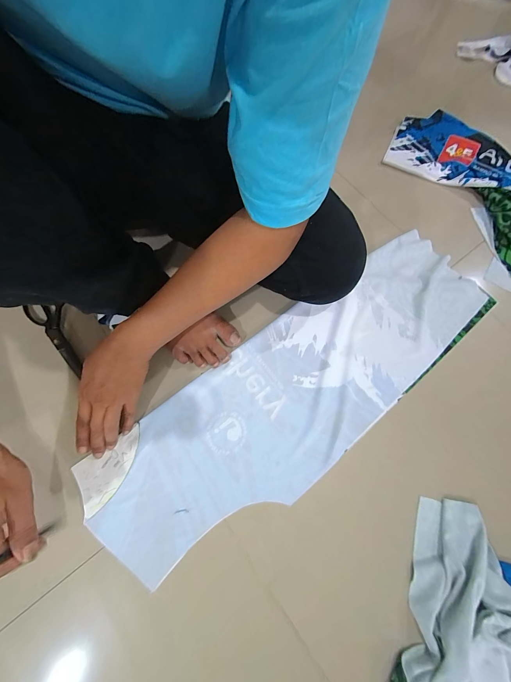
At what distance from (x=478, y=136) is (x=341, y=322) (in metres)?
0.544

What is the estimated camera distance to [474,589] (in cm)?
34.4

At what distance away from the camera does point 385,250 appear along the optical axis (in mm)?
542

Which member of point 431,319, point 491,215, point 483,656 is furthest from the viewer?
point 491,215

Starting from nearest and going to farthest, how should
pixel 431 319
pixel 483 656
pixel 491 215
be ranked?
1. pixel 483 656
2. pixel 431 319
3. pixel 491 215

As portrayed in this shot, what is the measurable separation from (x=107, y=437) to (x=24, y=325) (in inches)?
10.54

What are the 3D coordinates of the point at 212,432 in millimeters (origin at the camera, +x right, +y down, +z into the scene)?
(-69, 149, 435)

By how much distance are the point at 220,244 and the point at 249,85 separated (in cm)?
13.9

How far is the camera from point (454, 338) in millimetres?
495

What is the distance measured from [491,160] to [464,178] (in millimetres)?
73

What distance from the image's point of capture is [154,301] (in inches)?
14.02

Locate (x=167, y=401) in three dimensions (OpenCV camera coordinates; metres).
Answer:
(-0.147, 0.100, 0.446)

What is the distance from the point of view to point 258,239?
0.928ft

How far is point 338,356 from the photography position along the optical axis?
47.3 cm

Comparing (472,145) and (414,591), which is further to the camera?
(472,145)

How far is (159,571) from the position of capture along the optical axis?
37.4cm

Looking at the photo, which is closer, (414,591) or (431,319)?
(414,591)

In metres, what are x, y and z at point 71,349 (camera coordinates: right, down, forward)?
(-0.323, 0.014, 0.470)

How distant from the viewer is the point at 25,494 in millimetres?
315

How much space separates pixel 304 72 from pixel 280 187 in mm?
77

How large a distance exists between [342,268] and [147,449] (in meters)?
0.407

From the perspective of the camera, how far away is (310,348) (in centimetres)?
48.3
